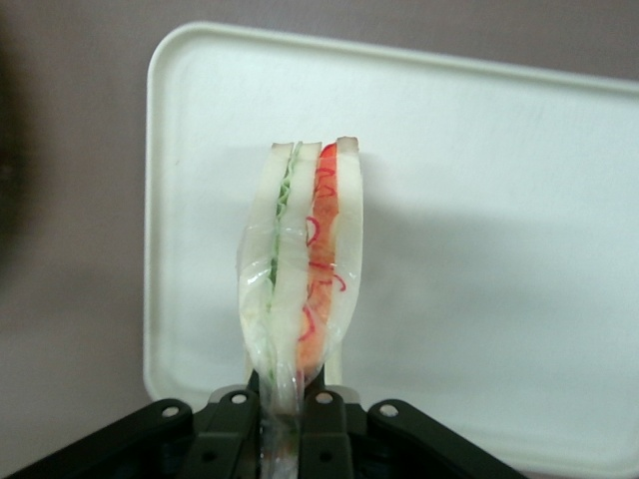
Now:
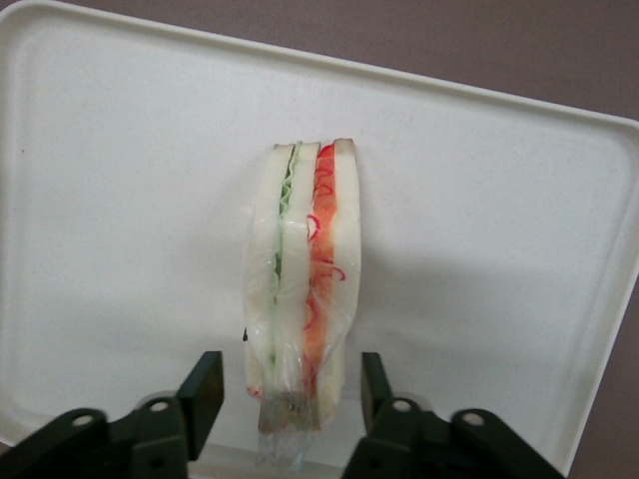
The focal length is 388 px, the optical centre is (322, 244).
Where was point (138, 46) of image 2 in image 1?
[281, 59]
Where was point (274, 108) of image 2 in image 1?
[409, 111]
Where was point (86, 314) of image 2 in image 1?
[235, 305]
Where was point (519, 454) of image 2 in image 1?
on the gripper
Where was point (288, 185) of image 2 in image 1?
moved
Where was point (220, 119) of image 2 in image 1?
[358, 124]
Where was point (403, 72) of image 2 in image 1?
[537, 69]
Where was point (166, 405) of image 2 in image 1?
on the gripper
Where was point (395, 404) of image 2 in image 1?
on the gripper
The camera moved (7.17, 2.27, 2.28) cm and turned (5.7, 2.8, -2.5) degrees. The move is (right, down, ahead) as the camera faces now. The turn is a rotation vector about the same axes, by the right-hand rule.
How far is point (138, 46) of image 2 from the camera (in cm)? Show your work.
In image 1: (281, 59)
Lens distortion: small
With the camera's turn undone = (281, 59) rotated by (-5.7, -2.8, 2.5) degrees = (271, 102)
Parallax in x = 271 - 138 = 133 px
Pixels from centre = 271 - 322 = -51 px
Depth = (focal length * move right - pixels from centre * move ahead) / parallax = (388 * 7.17 - (-51) * 2.28) / 133 = (2781.96 - (-116.28)) / 133 = 2898.24 / 133 = 21.8 cm
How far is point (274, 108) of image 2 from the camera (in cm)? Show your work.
In image 1: (409, 111)
Lens distortion: small
With the camera's turn undone = (409, 111) rotated by (-5.7, -2.8, 2.5) degrees = (392, 157)
Parallax in x = 392 - 274 = 118 px
Pixels from centre = 392 - 322 = 70 px
Depth = (focal length * move right - pixels from centre * move ahead) / parallax = (388 * 7.17 - 70 * 2.28) / 118 = (2781.96 - 159.6) / 118 = 2622.36 / 118 = 22.2 cm
